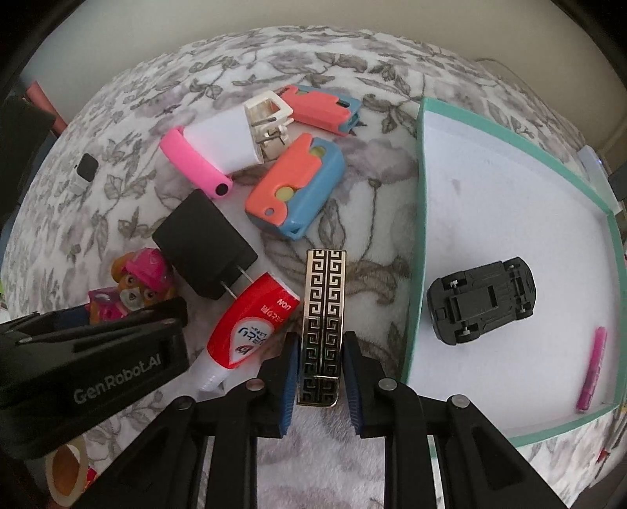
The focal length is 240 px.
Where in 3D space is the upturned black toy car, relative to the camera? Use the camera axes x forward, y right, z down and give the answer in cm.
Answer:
[9.7, 7.8, 1.1]
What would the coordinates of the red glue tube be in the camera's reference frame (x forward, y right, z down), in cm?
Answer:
[10.7, -3.1, 2.1]
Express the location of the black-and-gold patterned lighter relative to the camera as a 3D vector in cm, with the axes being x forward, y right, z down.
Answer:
[11.6, 0.3, 1.8]
